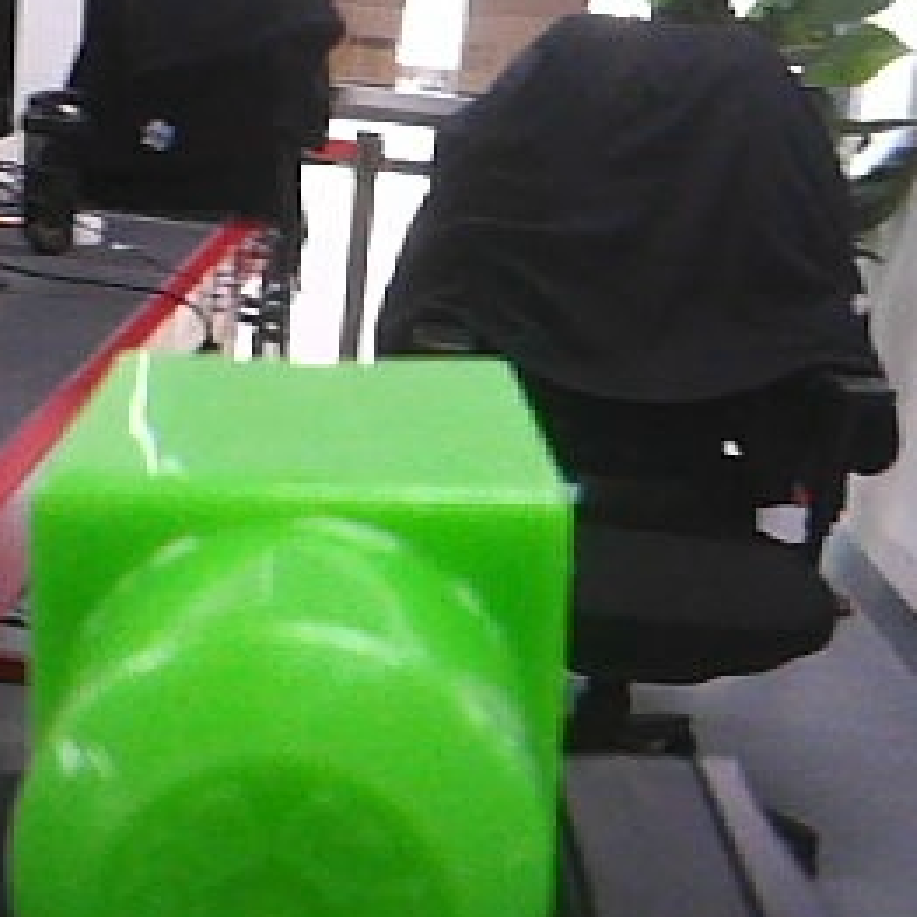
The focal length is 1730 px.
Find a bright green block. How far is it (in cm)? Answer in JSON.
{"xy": [295, 603], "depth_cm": 8.9}
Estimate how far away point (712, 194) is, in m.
2.565
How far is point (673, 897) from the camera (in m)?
0.093
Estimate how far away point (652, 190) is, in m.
2.574
